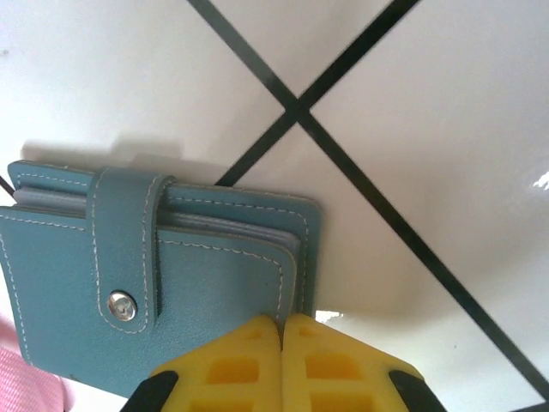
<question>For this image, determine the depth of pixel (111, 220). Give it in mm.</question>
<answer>90 mm</answer>
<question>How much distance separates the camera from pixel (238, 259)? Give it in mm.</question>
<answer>85 mm</answer>
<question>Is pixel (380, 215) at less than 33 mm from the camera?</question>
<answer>no</answer>
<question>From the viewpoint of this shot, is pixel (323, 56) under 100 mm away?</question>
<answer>yes</answer>
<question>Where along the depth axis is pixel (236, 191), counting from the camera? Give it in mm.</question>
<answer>89 mm</answer>
